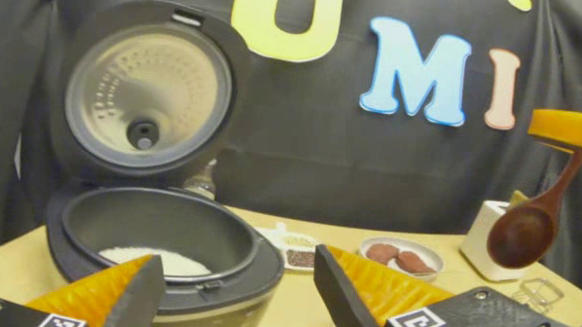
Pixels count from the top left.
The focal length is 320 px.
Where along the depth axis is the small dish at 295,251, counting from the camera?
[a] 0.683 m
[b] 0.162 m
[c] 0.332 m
[a]
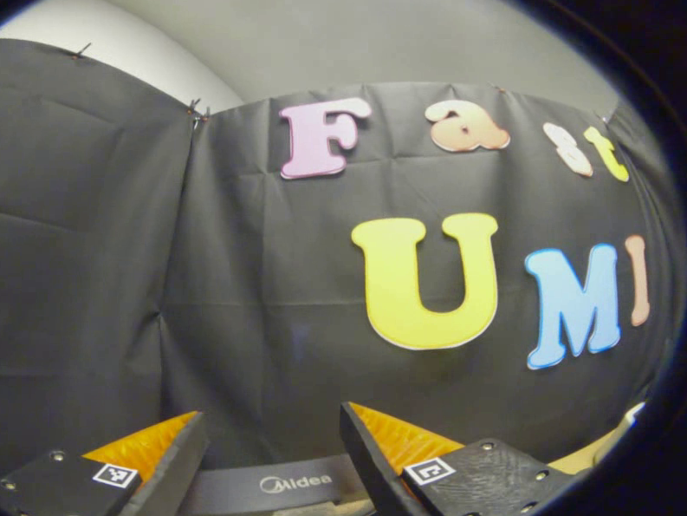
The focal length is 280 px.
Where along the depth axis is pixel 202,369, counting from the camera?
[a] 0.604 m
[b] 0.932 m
[a]
